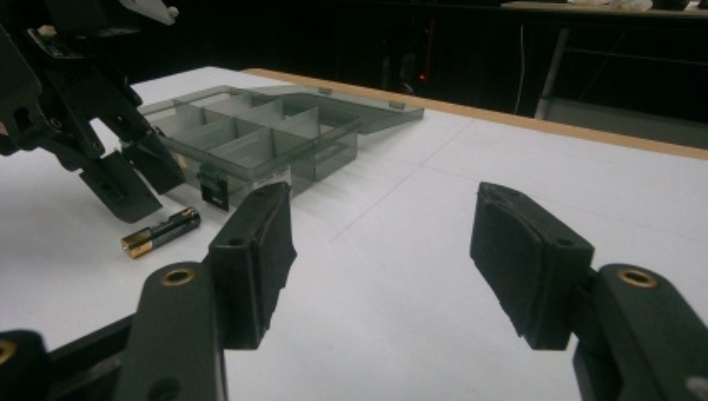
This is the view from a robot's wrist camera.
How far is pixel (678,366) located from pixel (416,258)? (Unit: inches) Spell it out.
Seven inches.

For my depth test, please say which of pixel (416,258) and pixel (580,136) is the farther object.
Pixel (580,136).

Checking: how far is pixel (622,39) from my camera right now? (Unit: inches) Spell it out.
Fifty-six inches.

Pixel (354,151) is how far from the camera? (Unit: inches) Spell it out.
Thirteen inches.

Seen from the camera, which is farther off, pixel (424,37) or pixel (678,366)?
Pixel (424,37).

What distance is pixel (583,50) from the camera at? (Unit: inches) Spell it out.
Fifty-nine inches.

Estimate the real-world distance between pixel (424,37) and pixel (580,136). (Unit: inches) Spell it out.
Sixty-seven inches.

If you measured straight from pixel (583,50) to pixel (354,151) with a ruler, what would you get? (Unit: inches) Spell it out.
Sixty-three inches.

